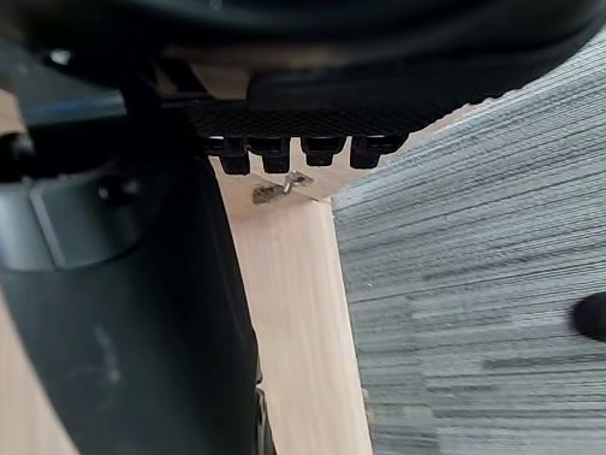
The surface at column 343, row 450 is at a depth of 584 millimeters.
The estimated distance from the surface at column 462, row 104 to the surface at column 380, row 366 is 632 millimeters.
Of the surface at column 380, row 366 and the surface at column 535, row 216, the one in front from the camera's view is the surface at column 535, row 216.
In terms of distance to the camera, between the surface at column 540, row 92 and the surface at column 462, row 104 the larger belongs to the surface at column 540, row 92.
The z-distance from the camera to the surface at column 351, row 193 is 703 millimeters.
